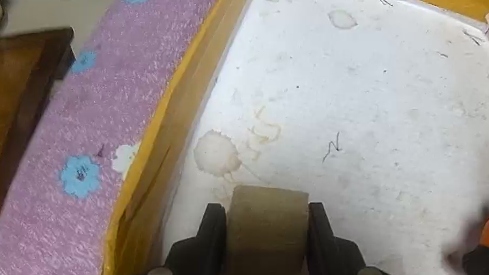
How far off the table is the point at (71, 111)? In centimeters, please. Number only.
0.0
